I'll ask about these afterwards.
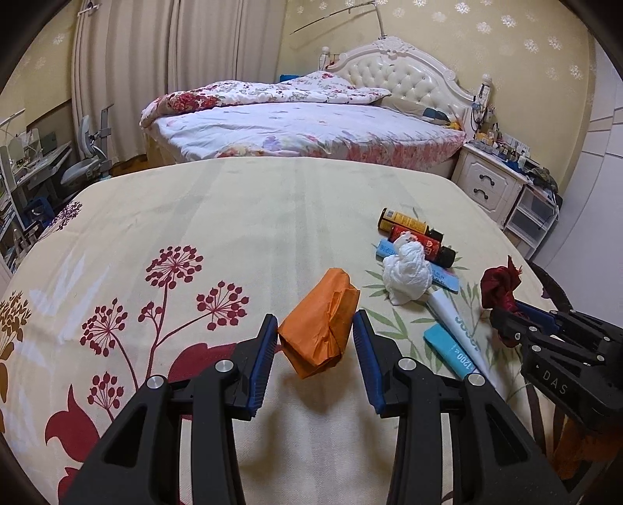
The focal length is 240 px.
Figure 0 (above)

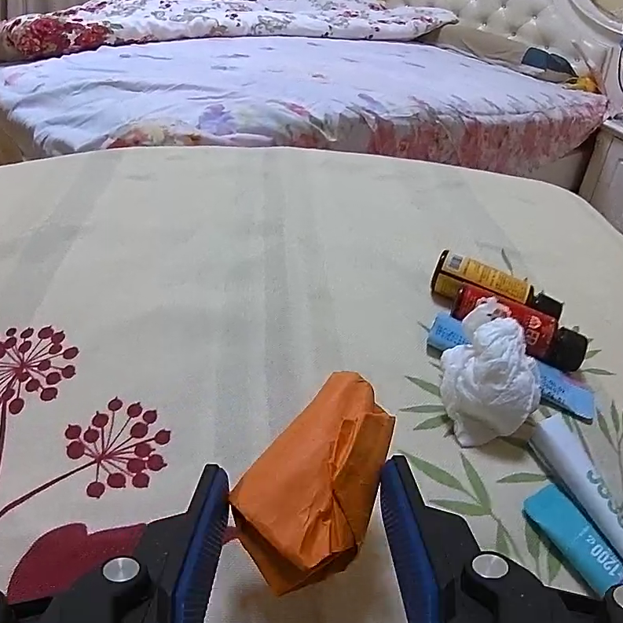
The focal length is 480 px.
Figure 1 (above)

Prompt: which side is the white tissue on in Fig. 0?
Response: Right

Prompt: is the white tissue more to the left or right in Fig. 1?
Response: Right

